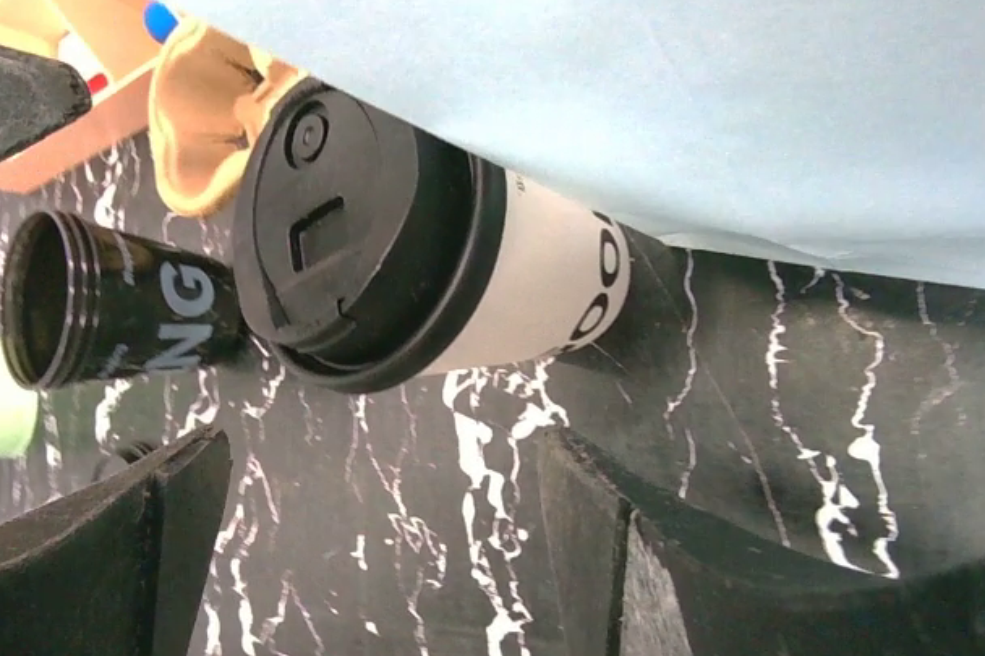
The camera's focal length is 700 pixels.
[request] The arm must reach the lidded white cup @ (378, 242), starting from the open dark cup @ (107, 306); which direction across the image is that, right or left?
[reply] right
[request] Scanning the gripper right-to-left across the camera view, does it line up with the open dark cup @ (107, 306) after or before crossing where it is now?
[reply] after
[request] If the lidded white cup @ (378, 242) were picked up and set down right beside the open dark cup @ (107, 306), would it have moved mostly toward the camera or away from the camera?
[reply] away from the camera
